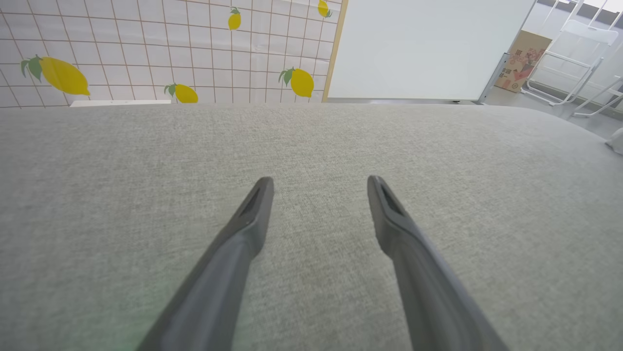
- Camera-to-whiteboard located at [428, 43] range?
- 1011 millimetres
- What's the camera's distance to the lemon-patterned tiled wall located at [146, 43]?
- 525 millimetres
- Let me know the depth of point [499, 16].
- 1063 millimetres
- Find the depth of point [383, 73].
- 1019 millimetres
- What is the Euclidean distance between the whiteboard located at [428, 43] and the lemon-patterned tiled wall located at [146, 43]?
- 1029 millimetres
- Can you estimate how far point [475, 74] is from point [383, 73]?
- 609 millimetres
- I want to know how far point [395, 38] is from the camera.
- 938 millimetres
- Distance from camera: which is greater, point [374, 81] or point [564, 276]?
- point [374, 81]
